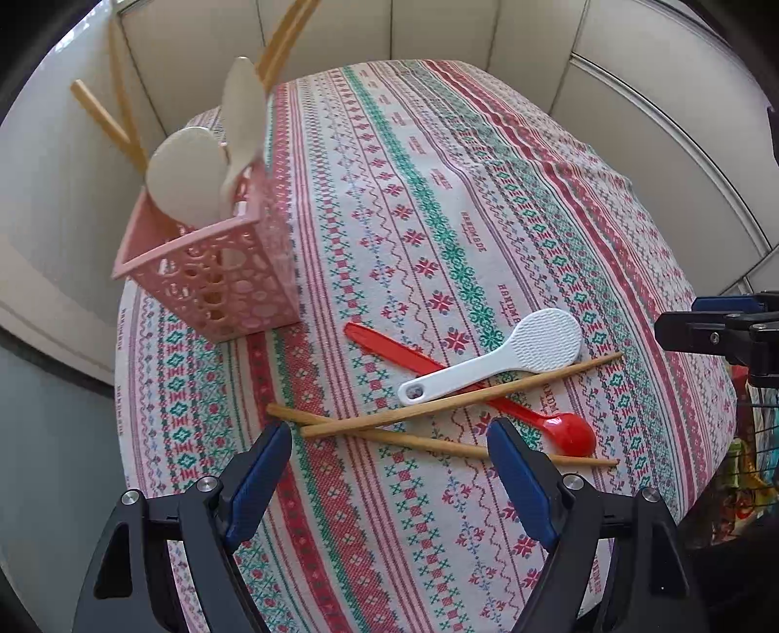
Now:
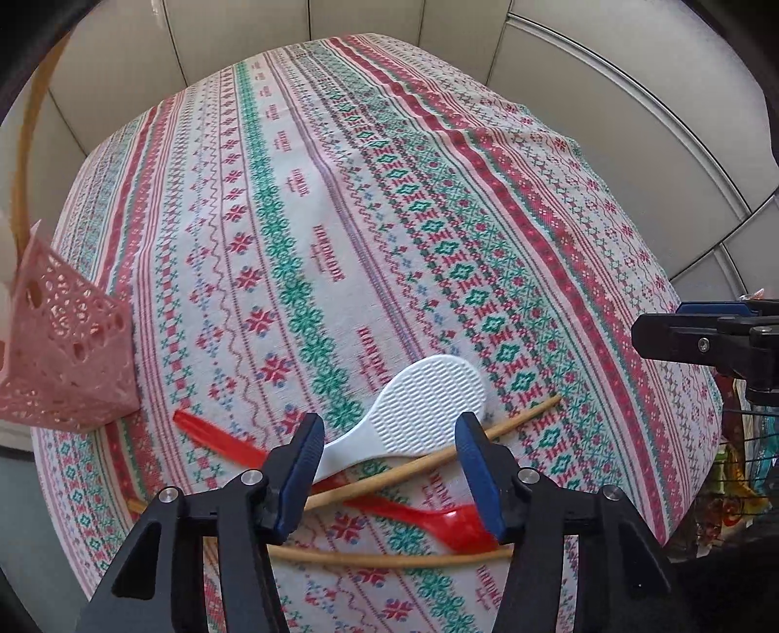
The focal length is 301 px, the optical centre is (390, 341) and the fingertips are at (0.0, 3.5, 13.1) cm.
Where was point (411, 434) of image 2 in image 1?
[535, 357]
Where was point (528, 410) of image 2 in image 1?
[603, 357]
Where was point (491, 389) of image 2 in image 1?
[581, 337]
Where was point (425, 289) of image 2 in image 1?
[538, 267]
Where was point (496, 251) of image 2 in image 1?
[579, 251]
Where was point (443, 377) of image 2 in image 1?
[554, 322]
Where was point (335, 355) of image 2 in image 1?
[484, 298]
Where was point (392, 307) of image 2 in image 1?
[519, 275]
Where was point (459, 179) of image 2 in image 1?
[552, 199]
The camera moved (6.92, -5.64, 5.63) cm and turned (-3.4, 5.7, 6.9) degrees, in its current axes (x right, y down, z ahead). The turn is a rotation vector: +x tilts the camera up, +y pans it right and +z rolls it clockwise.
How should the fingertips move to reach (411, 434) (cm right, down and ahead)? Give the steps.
Match in image 1: (535, 357)
Lens distortion: small
With the camera's turn undone = (535, 357) rotated by (3.4, -5.7, -6.9) degrees = (500, 324)
Disparity in y = 324 - 434 = -110 px
Pixels from centre = 324 - 341 = -17 px
Depth = (focal length · move down - pixels from centre · move ahead) / disparity = (301 · (-5.64) - (-17) · 5.63) / (-110) = (-1697.64 - (-95.71)) / (-110) = -1601.93 / (-110) = 14.6 cm
Right of the camera = (x - centre x) · depth / focal length = (411 - 390) · 14.6 / 301 = 1.0 cm
Down from the camera = (y - centre y) · depth / focal length = (434 - 341) · 14.6 / 301 = 4.5 cm
From the fingertips = (right, down, depth) - fingertips = (1.0, 4.5, 14.6) - (0.0, 3.5, 13.1) = (1.0, 1.0, 1.5) cm
Is that point where the fingertips would close? maybe
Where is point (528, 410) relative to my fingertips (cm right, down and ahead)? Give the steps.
Match in image 1: (603, 357)
Lens distortion: too large to triangulate
Depth ≈ 14.8 cm
Right of the camera ≈ 7.5 cm
Down from the camera ≈ 3.7 cm
From the fingertips = (right, down, depth) - fingertips = (7.5, 3.7, 14.8) - (0.0, 3.5, 13.1) = (7.5, 0.2, 1.7) cm
Is that point where the fingertips would close? no
